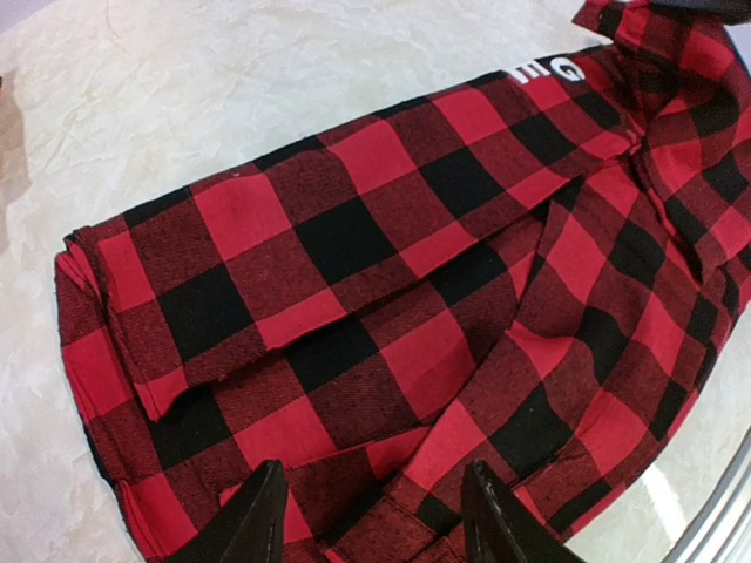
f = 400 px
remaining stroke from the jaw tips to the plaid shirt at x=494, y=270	124 mm
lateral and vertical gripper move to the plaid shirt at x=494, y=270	right 63 mm / up 4 mm
